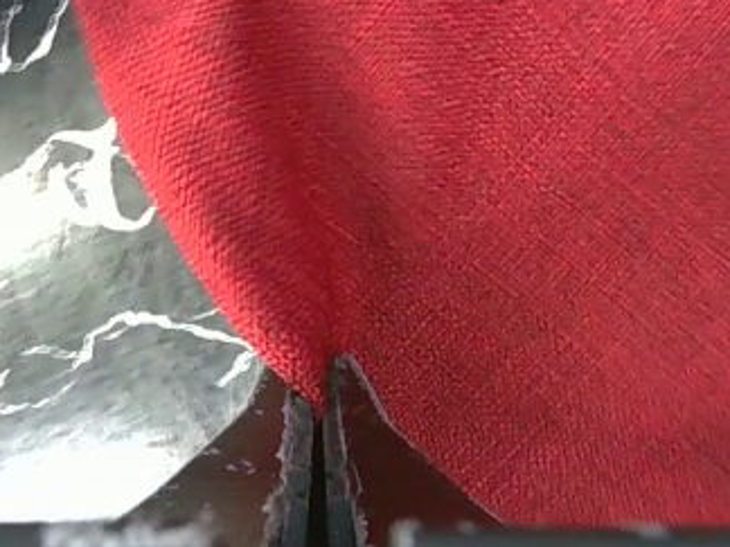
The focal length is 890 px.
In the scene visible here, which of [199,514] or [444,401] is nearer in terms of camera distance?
[199,514]

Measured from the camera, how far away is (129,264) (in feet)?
0.66

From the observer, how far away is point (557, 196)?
14.3 centimetres

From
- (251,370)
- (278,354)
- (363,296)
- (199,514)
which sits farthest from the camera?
(251,370)

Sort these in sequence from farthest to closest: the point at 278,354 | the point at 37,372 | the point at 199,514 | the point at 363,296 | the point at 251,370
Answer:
the point at 37,372 → the point at 251,370 → the point at 363,296 → the point at 278,354 → the point at 199,514

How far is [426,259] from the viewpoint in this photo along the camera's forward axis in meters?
0.14

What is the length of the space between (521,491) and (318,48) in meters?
0.08

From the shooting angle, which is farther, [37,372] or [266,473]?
[37,372]

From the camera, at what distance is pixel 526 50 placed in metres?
0.14

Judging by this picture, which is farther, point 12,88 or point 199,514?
point 12,88

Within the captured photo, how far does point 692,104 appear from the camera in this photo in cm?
13.7

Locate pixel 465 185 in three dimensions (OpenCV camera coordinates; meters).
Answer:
(0.016, -0.014, 0.143)

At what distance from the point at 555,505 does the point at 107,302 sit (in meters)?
0.11

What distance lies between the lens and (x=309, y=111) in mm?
127

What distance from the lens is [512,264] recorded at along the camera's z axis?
0.481 feet

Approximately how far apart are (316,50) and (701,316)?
2.91 inches

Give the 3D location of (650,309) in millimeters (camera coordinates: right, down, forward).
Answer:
(46, 6, 144)

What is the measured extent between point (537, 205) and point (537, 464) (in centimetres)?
4.4

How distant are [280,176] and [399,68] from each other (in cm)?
2.7

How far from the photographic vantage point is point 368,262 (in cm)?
13.9

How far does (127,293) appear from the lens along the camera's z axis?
204mm

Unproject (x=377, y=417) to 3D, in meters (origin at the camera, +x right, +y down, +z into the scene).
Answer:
(0.001, 0.018, 0.109)

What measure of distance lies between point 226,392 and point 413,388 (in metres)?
0.07
